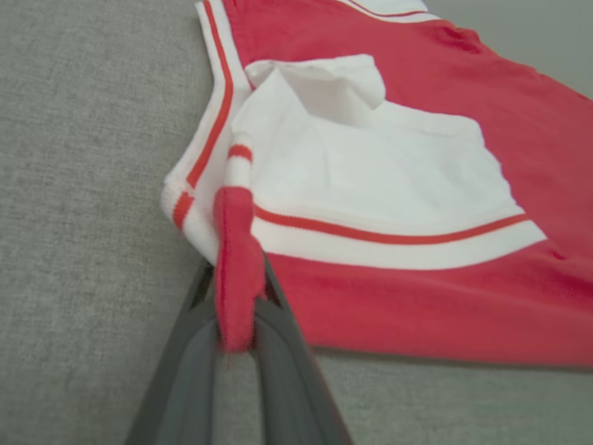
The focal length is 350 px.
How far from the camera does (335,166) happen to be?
150mm

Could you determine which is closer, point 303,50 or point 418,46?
point 303,50

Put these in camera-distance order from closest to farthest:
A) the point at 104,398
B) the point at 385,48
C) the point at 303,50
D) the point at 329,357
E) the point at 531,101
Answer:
the point at 104,398
the point at 329,357
the point at 303,50
the point at 385,48
the point at 531,101

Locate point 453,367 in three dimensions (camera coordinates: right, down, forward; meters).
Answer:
(0.060, 0.056, 0.142)

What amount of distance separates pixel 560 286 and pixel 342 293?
0.369 feet

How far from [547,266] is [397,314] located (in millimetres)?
84

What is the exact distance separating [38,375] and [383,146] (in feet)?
0.523

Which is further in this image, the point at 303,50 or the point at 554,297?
the point at 303,50

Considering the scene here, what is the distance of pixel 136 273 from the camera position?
0.346 feet

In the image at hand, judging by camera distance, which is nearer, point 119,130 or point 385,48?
point 119,130

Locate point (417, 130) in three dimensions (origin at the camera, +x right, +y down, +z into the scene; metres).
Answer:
(0.061, -0.047, 0.190)

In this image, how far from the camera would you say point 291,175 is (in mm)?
134

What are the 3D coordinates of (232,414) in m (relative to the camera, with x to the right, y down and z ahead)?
(-0.018, 0.055, 0.097)

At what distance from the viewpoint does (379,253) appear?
13.9cm

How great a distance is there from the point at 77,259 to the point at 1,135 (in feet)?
0.181

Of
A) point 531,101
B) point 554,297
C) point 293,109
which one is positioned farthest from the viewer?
point 531,101

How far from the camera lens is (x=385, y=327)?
13.0 centimetres

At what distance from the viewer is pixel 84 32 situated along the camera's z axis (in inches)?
5.77

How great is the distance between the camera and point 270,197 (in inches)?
4.93

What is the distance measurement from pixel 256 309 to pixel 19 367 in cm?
6.6

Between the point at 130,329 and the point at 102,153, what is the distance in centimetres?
6.5

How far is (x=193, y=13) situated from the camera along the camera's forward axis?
187 mm

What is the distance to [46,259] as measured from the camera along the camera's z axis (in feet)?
0.314
